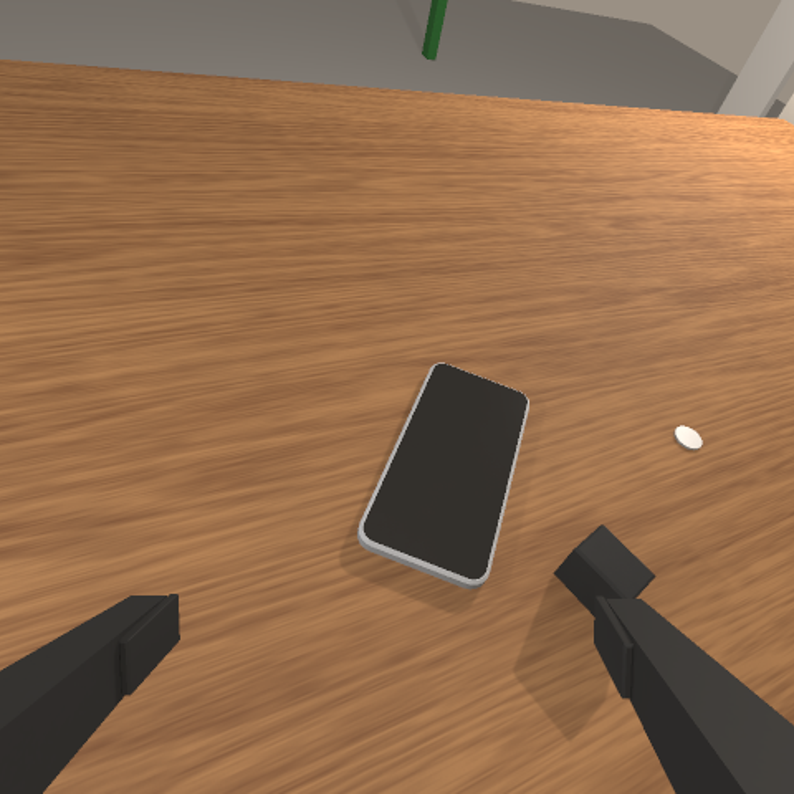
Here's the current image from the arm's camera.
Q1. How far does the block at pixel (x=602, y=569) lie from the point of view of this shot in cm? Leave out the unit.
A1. 26.5

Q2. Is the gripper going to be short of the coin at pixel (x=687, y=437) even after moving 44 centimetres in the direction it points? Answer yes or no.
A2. No

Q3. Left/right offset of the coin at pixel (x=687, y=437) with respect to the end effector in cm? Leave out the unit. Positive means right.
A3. 17.7

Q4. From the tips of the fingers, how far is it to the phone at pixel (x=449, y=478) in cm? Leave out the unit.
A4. 20.5

